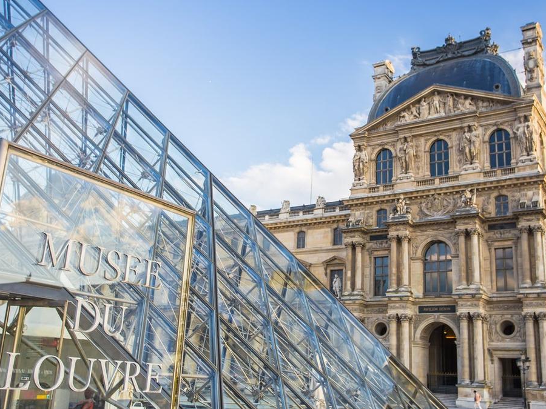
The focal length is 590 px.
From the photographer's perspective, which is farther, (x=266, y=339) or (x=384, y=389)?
(x=384, y=389)

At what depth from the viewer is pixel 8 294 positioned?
17.0ft

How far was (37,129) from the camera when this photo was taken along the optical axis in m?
9.70

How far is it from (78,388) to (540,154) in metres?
34.7

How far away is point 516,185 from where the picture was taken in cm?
3352

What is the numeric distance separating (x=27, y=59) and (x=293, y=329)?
25.9ft

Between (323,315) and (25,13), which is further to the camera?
(323,315)

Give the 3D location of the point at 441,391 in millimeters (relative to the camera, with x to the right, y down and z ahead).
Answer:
(9693, 10793, 33671)

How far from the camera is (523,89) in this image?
36.5 m

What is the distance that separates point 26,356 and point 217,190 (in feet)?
30.1

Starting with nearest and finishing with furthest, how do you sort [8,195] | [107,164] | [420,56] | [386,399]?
[8,195] → [107,164] → [386,399] → [420,56]

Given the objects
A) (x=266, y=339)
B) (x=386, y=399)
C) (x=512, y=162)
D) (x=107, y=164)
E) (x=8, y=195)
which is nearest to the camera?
(x=8, y=195)

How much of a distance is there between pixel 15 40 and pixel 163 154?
3348 mm

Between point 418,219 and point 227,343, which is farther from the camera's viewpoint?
point 418,219

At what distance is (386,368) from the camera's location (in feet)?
53.5

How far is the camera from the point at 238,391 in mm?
10153

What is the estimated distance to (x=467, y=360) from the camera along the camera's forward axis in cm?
3192

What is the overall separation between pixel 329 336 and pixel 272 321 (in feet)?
9.78

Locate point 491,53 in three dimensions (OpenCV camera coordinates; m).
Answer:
(15.24, -10.57, 40.63)

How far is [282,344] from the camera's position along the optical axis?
1252 cm

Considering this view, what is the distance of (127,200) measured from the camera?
6.41m

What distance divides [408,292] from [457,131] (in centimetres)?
1064

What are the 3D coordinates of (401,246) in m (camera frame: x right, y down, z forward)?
(7.91, 2.57, 35.96)
